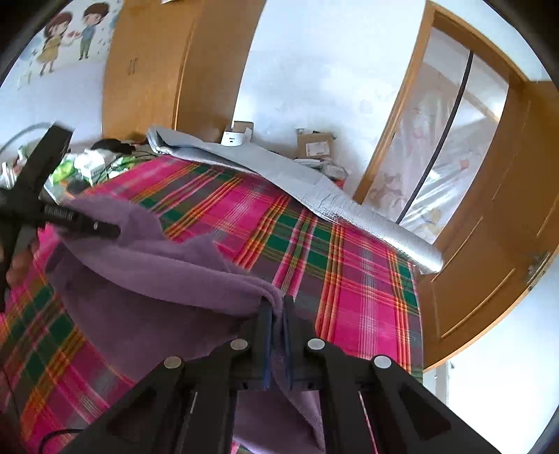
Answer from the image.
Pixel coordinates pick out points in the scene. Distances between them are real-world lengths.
the point at (x=313, y=138) → the point at (x=178, y=178) length = 89 centimeters.
the point at (x=305, y=147) camera range = 109 centimeters.
distance the point at (x=248, y=222) to the point at (x=403, y=206) = 154 centimeters.
the point at (x=305, y=147) / the point at (x=235, y=88) distance = 63 centimeters.
the point at (x=235, y=88) behind the point at (x=178, y=178) (depth) = 67 centimeters.
